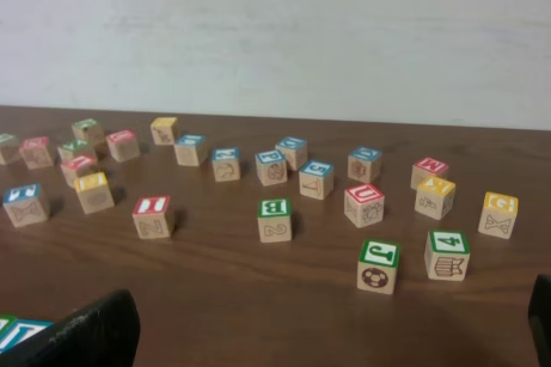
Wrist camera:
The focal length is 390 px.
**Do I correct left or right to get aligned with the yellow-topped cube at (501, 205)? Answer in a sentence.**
To grasp the yellow-topped cube at (501, 205), the jaws have to slide right.

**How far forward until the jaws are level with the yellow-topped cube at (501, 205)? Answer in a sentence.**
For the fingertips to be even with the yellow-topped cube at (501, 205), the arm must advance 10.0 in.

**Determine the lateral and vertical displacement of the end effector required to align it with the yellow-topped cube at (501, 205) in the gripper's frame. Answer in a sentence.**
In the tool frame, pointing the fingers straight at the yellow-topped cube at (501, 205) calls for a shift of 6.6 in right and 4.2 in down.

